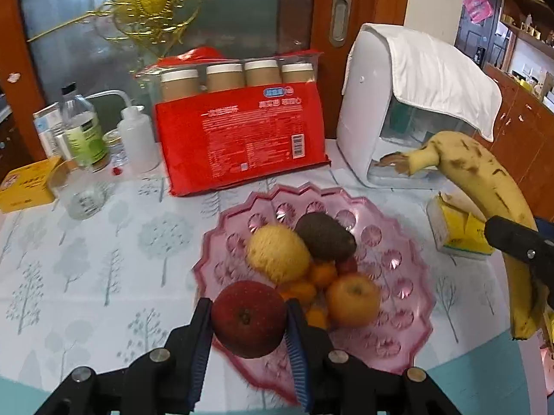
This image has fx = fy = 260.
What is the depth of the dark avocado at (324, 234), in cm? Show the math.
Actual size: about 7.7 cm
Edges: (308, 212), (345, 263)
Apparent size = sqrt((345 - 308)^2 + (263 - 212)^2) = 63 px
Distance = focal length * actual size / apparent size = 260 * 7.7 / 63 = 31.8 cm
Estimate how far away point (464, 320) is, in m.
0.288
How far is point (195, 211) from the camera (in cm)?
41.4
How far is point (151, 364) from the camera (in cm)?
7.0
